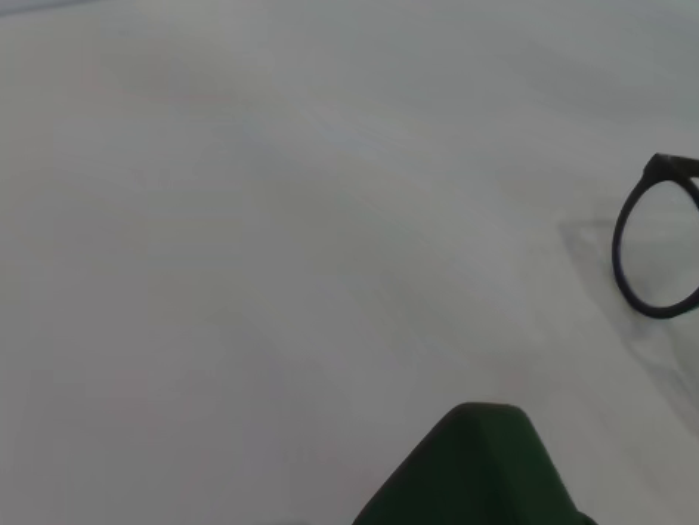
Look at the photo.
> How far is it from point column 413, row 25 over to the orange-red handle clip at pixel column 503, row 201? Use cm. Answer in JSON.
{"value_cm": null}
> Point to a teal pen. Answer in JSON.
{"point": null}
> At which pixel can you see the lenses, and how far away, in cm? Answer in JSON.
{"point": [667, 246], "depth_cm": 43.9}
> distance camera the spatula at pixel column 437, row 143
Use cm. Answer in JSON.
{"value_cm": null}
